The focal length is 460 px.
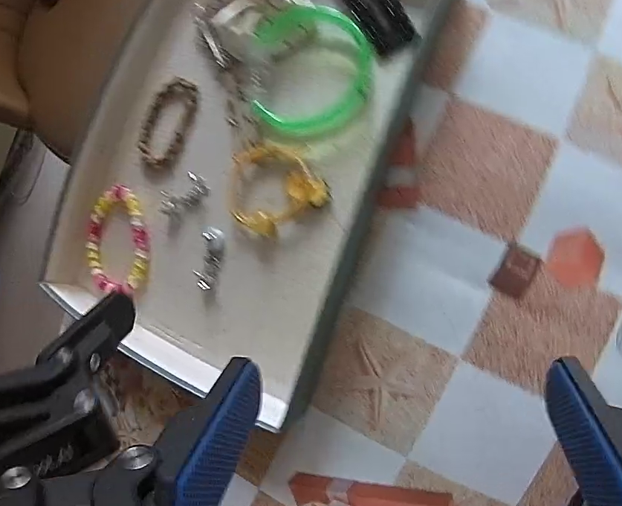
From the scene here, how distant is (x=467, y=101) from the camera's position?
23.3 cm

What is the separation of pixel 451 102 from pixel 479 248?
84 millimetres

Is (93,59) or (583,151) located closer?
(583,151)

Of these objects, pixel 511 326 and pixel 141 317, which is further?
pixel 141 317

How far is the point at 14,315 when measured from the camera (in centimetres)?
119.8

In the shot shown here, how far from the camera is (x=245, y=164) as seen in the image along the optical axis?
0.27 m

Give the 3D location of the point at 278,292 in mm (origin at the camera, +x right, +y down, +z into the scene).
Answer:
(-19, 22, 258)

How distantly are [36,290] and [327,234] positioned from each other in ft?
4.05

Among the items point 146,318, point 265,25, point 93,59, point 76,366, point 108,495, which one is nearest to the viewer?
point 108,495

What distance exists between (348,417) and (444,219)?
0.12 meters

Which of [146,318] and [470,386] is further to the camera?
[146,318]

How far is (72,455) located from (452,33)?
0.894ft

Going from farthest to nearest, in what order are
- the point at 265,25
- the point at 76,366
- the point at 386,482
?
the point at 265,25 > the point at 386,482 > the point at 76,366

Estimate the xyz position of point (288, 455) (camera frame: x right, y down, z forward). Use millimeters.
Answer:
(-17, 116, 248)

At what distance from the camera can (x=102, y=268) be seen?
12.12 inches

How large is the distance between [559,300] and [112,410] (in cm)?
29.7

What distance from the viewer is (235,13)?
259 mm

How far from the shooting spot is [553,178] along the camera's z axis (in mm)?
212

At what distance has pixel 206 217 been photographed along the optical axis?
0.28 meters

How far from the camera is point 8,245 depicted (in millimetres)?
1235

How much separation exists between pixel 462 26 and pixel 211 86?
0.17m

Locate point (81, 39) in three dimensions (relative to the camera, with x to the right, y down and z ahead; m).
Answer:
(-0.343, -0.294, 0.544)

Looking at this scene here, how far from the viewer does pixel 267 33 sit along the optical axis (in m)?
0.26
